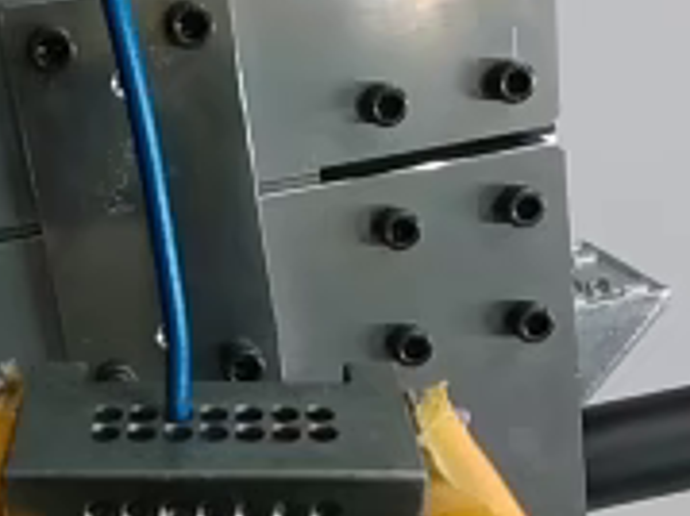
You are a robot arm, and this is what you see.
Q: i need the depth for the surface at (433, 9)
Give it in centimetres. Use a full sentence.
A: The z-distance from the camera to the surface at (433, 9) is 26.7 cm.
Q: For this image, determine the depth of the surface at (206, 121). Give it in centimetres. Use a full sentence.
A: Relative to the camera, the surface at (206, 121) sits at a depth of 25.5 cm.
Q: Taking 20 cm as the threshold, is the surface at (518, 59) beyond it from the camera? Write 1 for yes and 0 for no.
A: 1
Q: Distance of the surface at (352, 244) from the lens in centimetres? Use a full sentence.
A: The depth of the surface at (352, 244) is 27.7 cm.
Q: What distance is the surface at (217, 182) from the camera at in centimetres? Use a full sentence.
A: The surface at (217, 182) sits 25.9 cm from the camera.
